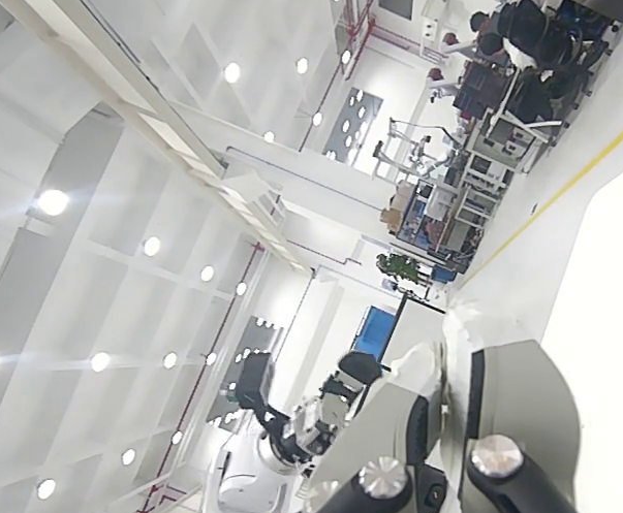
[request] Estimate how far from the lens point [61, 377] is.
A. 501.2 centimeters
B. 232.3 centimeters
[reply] A.
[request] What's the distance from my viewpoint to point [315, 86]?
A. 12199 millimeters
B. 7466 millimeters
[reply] B.
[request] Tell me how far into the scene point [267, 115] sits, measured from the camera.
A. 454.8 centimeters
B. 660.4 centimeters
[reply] B.
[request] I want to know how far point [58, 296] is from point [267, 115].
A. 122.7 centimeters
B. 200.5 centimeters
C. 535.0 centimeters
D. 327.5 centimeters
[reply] D.
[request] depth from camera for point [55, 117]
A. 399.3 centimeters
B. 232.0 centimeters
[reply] A.
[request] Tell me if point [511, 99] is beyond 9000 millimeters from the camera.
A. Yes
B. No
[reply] B.
